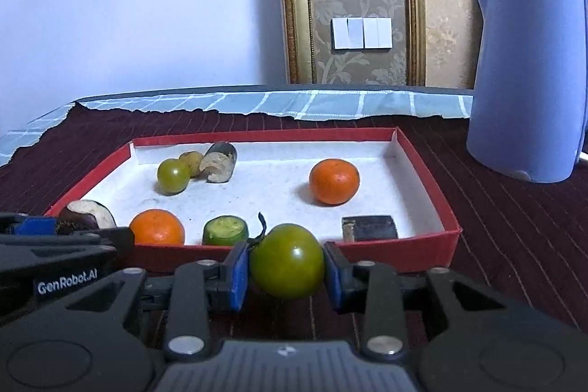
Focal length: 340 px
- The green tomato seen at (287, 261) width? [mm] Reply in plain English.
- My estimate is 28 millimetres.
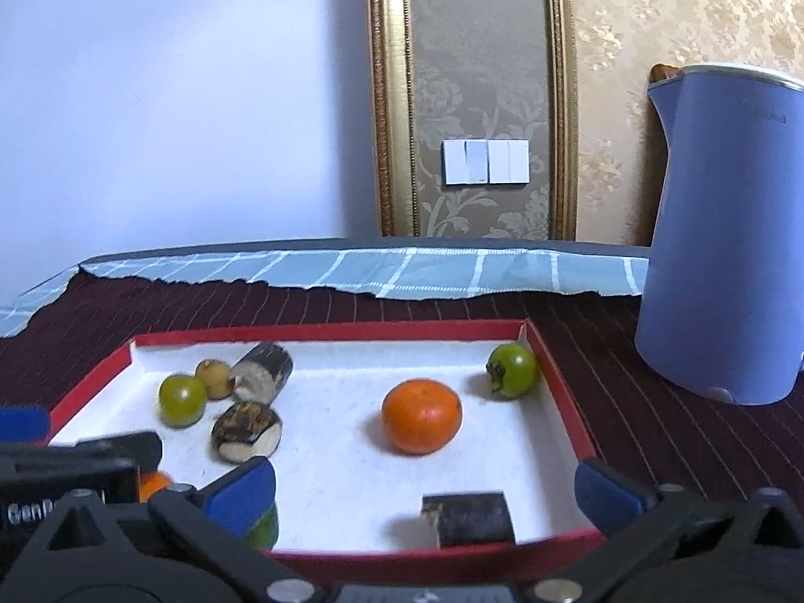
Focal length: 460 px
- The smaller orange seen at (420, 412) width? [mm] Reply in plain English.
- My estimate is 42 millimetres.
